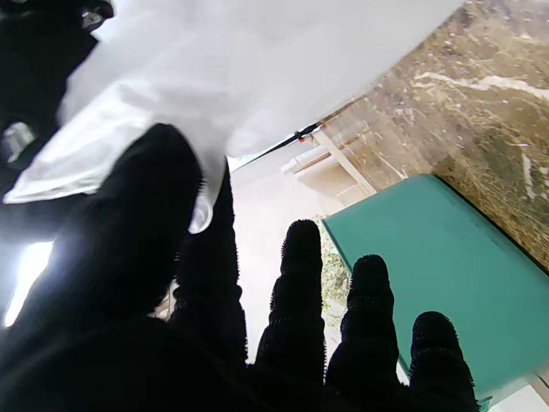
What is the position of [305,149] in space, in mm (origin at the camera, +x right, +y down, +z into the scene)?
(113, -206, 1137)

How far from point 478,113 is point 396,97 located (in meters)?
0.12

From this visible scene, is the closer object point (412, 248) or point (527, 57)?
point (527, 57)

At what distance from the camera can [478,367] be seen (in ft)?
0.82

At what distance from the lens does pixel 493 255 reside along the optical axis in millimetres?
289

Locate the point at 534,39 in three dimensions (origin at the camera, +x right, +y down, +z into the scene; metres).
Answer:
(0.141, -0.090, 0.169)

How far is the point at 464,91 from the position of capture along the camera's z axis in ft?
0.81

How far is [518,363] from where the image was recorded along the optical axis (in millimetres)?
247

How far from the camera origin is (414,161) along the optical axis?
40.6 cm

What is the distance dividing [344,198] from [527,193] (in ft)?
2.09

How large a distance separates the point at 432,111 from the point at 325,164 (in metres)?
0.72

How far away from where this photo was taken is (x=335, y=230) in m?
0.37

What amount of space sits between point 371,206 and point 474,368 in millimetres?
189

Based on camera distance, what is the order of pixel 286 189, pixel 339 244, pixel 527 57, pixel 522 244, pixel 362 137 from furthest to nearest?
pixel 286 189, pixel 362 137, pixel 339 244, pixel 522 244, pixel 527 57

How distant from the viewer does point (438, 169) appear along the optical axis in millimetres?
358

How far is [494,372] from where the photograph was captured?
24.7 centimetres

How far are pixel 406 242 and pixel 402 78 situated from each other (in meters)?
0.17

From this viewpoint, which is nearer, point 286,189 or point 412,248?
point 412,248

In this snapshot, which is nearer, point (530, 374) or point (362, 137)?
point (530, 374)

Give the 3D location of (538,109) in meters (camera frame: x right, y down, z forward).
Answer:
(0.161, -0.059, 0.191)

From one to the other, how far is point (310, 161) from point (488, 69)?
0.86 meters

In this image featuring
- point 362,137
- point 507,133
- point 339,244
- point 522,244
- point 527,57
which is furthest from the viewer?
point 362,137

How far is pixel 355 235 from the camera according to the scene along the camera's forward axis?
357 millimetres
